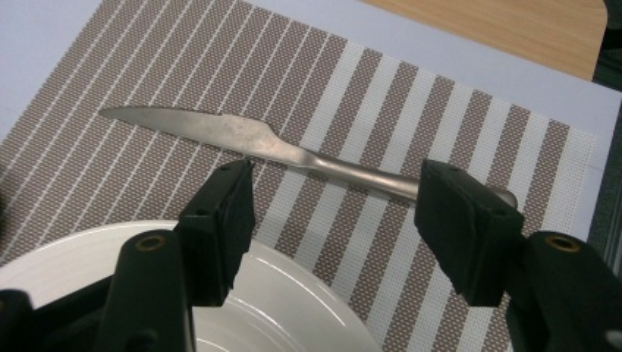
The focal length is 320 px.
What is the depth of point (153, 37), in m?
0.19
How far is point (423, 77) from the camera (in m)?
0.19
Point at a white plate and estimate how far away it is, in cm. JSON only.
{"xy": [280, 308], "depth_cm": 12.7}
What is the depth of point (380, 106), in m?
0.18
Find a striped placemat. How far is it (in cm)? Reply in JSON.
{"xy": [367, 88], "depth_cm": 18.4}
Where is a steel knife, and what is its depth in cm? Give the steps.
Pixel: (242, 135)
Edge pixels: (256, 157), (266, 123)
Size in the image = √((266 − 256)² + (157 − 123)²) = 35 px
Actual size ≈ 2.0 cm
Depth = focal length × actual size ÷ size in the image = 320 × 2.0 ÷ 35 = 18.3 cm
